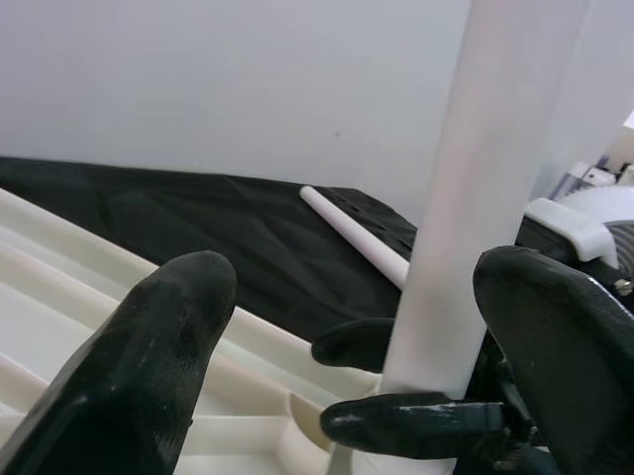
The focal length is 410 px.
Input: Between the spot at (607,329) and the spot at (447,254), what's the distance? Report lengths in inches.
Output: 2.8
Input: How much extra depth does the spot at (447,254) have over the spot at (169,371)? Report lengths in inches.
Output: 2.8
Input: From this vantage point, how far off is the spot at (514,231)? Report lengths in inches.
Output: 5.2
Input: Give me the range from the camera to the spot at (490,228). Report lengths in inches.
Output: 5.1
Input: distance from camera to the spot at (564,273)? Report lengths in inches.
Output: 2.9
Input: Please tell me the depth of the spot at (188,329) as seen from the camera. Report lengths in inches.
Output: 2.8
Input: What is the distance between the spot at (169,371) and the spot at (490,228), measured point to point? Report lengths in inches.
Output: 4.1
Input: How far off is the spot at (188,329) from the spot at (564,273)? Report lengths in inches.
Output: 2.7
